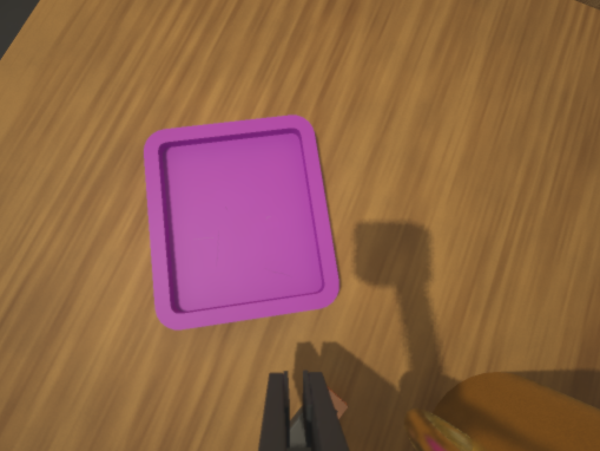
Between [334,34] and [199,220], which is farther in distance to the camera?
[334,34]

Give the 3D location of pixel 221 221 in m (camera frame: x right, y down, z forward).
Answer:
(-0.041, -0.002, 0.167)

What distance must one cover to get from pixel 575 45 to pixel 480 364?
0.648 ft

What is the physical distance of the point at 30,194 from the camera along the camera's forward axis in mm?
161

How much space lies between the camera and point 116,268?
161mm

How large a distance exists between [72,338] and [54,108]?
12.1 centimetres

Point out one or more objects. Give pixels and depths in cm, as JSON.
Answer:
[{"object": "tray", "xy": [237, 222], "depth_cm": 16.8}]

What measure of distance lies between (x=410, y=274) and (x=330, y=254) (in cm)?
4.6

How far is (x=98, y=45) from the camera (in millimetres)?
173

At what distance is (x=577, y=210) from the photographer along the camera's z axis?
19.2 centimetres

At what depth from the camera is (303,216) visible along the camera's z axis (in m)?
0.17

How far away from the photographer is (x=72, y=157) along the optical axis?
0.541ft

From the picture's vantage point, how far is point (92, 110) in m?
0.17

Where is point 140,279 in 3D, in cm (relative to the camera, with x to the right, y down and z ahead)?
(-8.1, 2.7, 16.2)

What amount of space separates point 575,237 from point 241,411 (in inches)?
7.81

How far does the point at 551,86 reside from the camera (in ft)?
0.66
